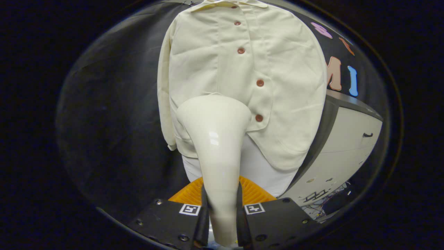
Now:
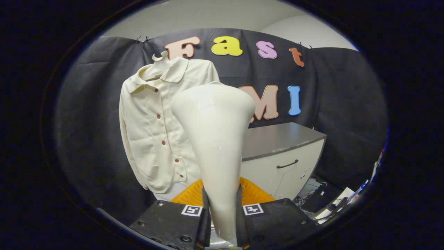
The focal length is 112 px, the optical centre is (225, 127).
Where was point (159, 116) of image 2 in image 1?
[239, 22]
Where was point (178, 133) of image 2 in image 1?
[272, 42]
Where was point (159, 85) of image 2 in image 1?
[239, 3]
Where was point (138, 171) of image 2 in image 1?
[166, 112]
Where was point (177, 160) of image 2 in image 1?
[261, 86]
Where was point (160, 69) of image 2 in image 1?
out of view
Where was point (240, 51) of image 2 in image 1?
out of view
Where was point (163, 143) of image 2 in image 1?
[242, 52]
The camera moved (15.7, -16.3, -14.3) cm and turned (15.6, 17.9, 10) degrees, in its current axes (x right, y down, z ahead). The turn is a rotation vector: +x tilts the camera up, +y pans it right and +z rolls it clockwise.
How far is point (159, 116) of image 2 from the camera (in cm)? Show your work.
Match in image 1: (239, 22)
Lens distortion: too large to triangulate
Depth by eye: about 31.4 cm
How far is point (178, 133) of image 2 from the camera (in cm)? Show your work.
Match in image 1: (272, 42)
Lens distortion: too large to triangulate
Depth by eye: about 33.2 cm
